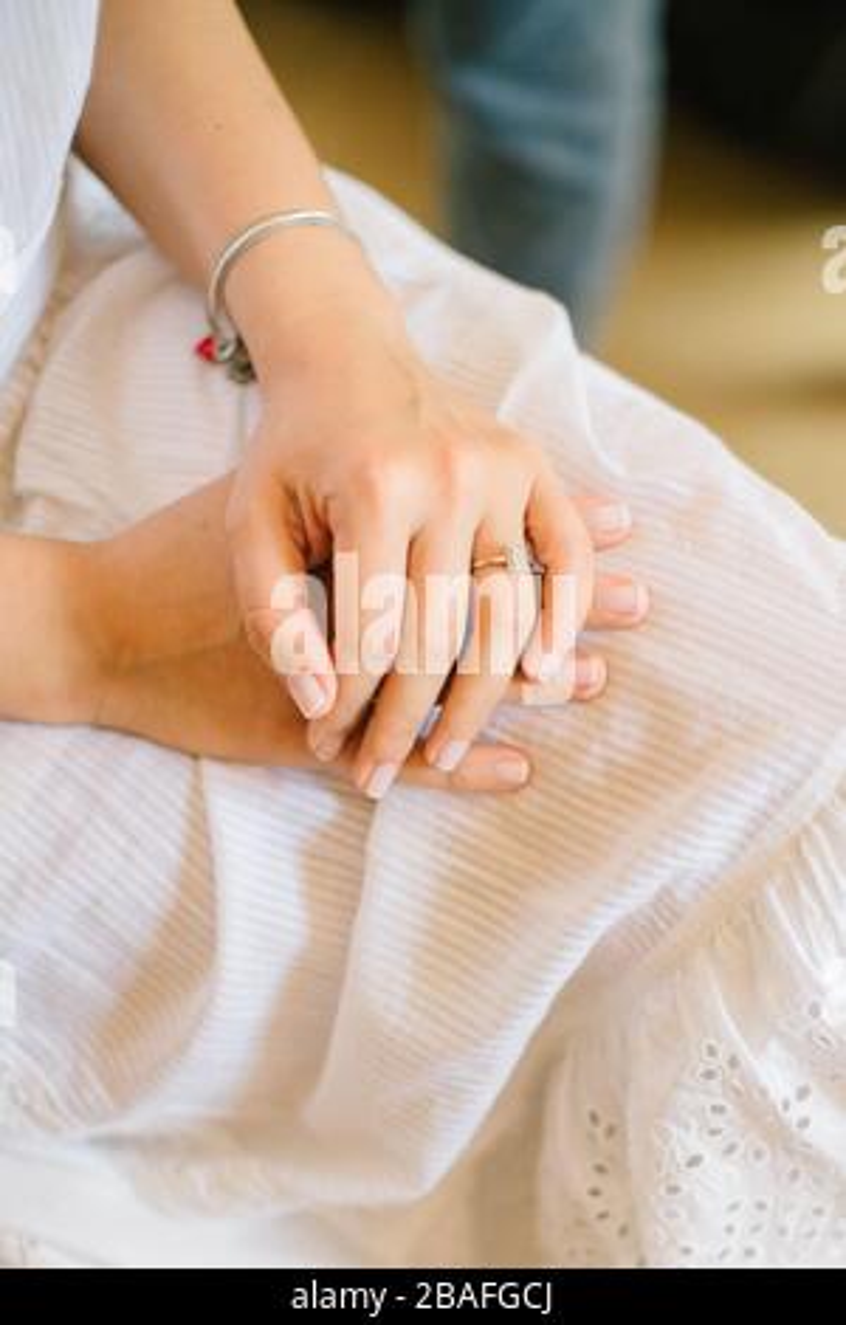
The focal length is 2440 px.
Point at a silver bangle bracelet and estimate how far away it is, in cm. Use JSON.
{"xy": [224, 263], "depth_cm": 72.8}
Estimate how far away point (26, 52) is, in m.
0.674
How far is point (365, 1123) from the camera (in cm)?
71.7
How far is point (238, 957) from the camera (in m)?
0.680
